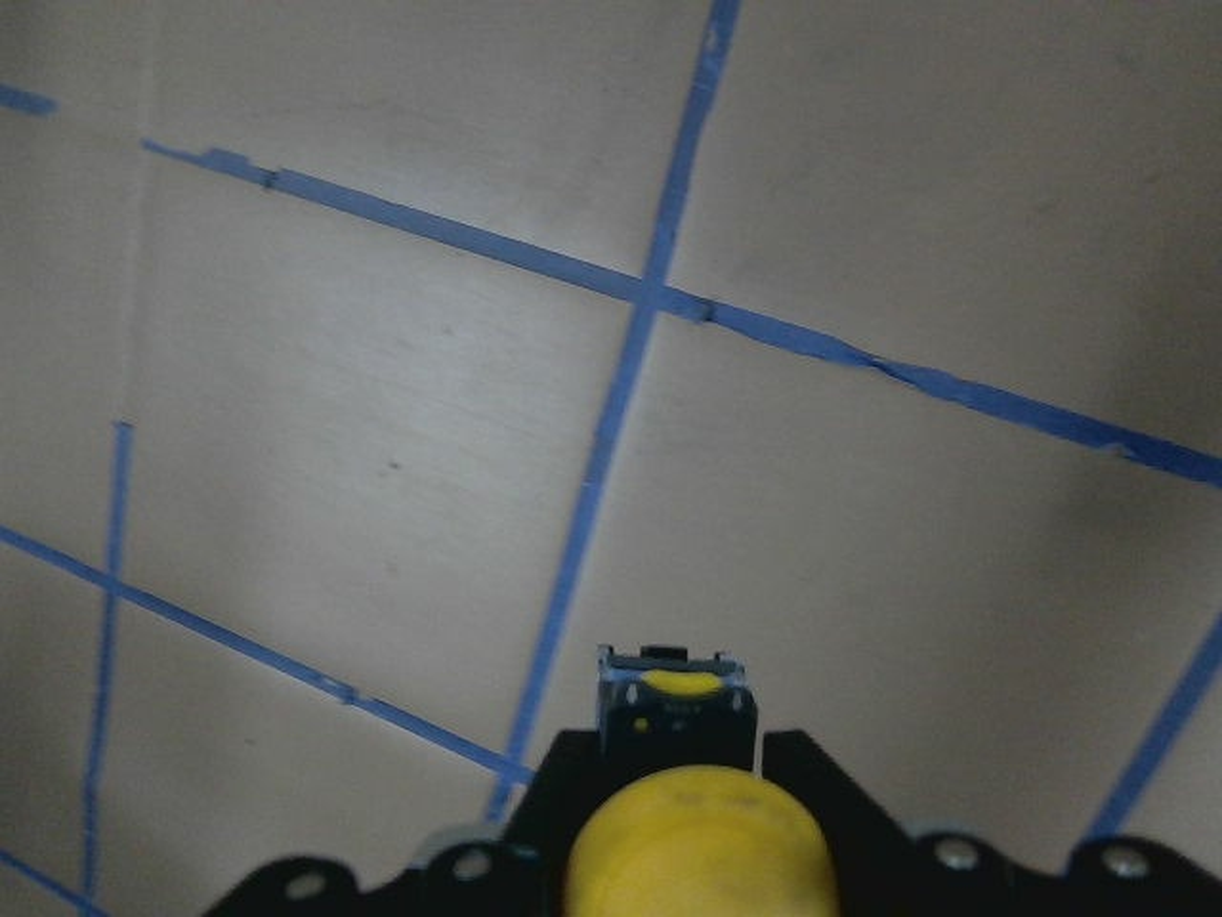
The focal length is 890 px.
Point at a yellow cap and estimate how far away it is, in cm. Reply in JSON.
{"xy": [711, 841], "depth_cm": 11.3}
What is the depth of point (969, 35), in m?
0.282
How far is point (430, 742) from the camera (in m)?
0.415
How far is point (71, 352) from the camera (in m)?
0.414
